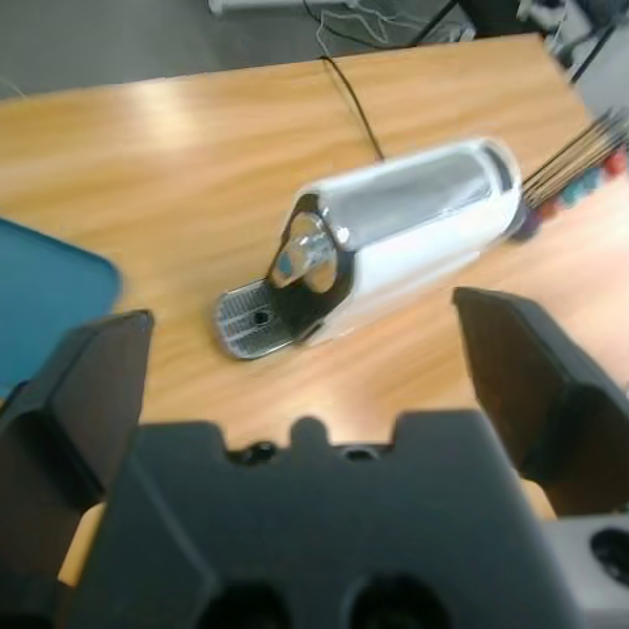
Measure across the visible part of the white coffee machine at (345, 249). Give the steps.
Real size ≈ 33.2 cm
Edge pixels: (216, 327), (509, 152)
Apparent size = √((509 - 216)² + (327 - 152)²) = 341 px
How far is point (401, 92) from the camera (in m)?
0.661
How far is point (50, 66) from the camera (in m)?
1.311
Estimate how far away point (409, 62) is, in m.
0.687
